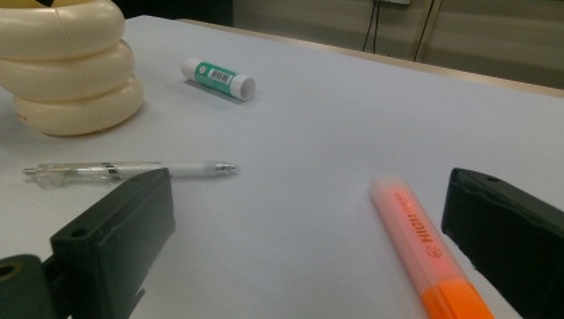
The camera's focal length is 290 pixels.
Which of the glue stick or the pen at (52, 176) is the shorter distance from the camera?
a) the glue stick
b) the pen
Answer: b) the pen
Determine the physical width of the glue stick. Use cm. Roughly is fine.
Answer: 2 centimetres
